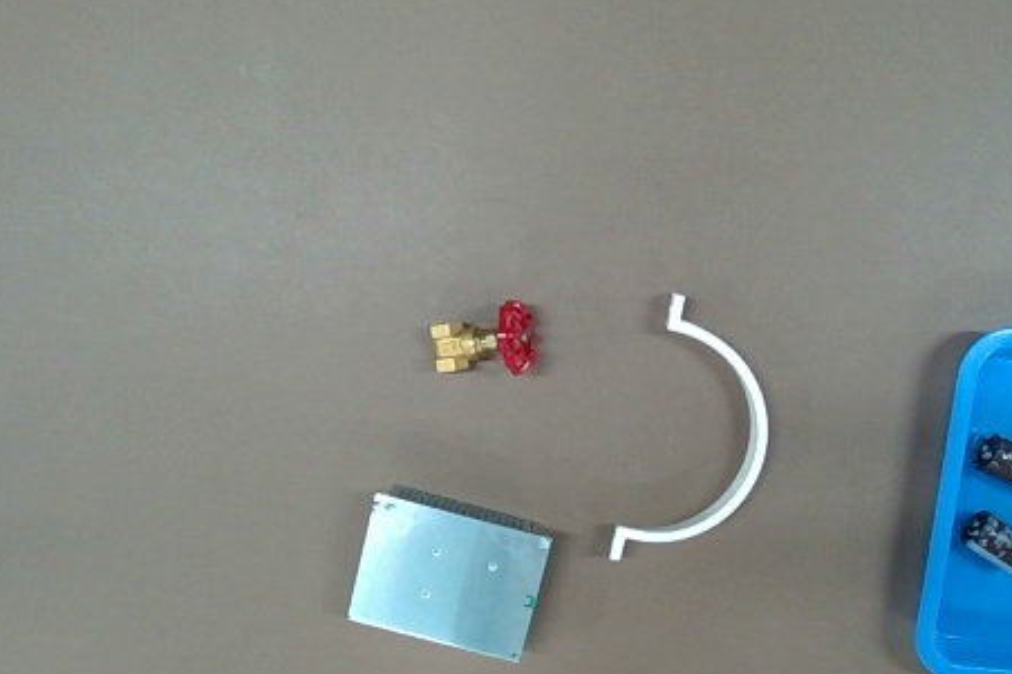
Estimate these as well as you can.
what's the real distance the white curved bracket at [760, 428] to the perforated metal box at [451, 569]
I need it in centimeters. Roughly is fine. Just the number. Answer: 24
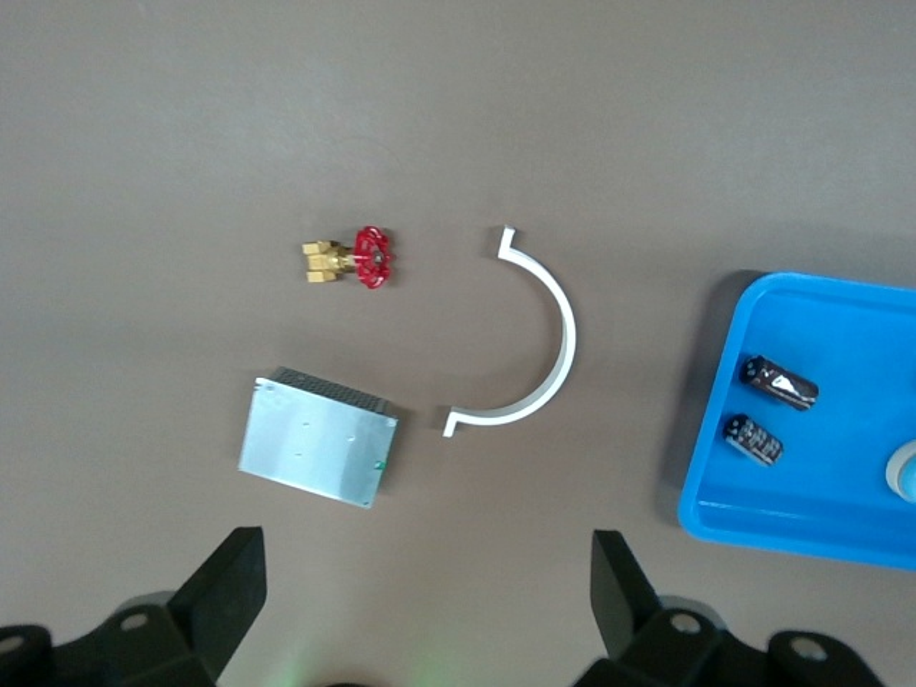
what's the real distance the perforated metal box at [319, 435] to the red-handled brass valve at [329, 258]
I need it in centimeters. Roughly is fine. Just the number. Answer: 16
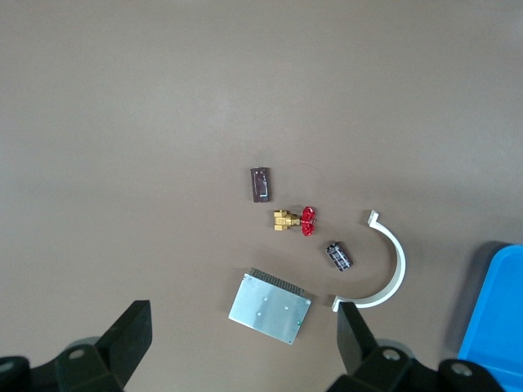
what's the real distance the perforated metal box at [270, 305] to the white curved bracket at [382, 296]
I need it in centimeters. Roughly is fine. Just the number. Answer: 20
